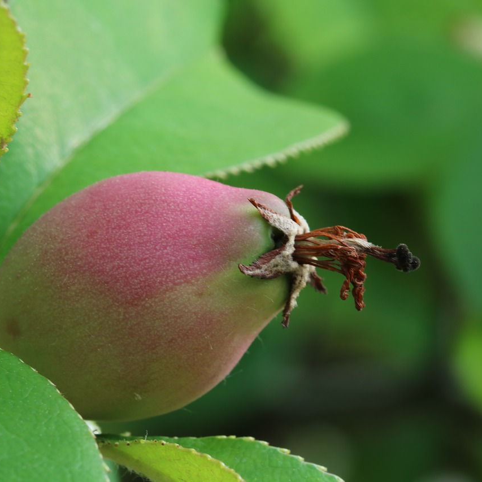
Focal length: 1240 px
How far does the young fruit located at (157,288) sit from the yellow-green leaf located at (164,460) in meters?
About 0.018 meters.
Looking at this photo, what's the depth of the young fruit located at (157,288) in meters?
About 0.113 meters.
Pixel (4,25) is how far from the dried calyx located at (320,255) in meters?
About 0.036 meters.
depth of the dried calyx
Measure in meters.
About 0.118 meters.
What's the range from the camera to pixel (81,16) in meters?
About 0.160 meters.
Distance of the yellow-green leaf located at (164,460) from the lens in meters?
About 0.119 meters.
